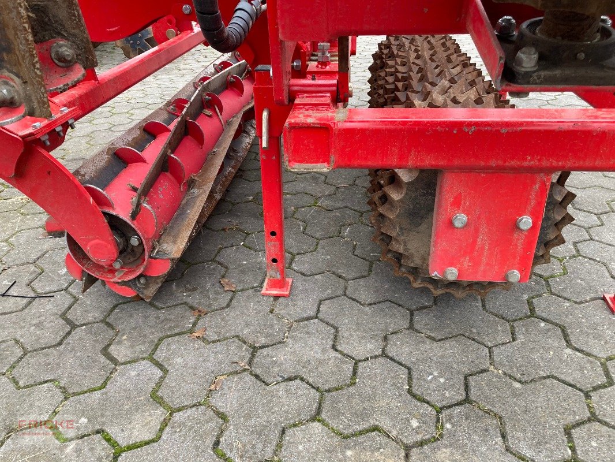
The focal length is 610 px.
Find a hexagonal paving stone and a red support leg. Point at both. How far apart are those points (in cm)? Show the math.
Hexagonal paving stone: at (380, 403), depth ≈ 123.1 cm
Red support leg: at (273, 221), depth ≈ 141.1 cm
Difference across the image ≈ 43.4 cm
Depth difference = 141.1 - 123.1 = 18.0 cm
Distance = sqrt(difference across the image^2 + depth difference^2) = sqrt(43.4^2 + 18.0^2) = 47.0 cm
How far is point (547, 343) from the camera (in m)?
1.347
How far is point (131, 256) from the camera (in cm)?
139.1
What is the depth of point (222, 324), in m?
1.436
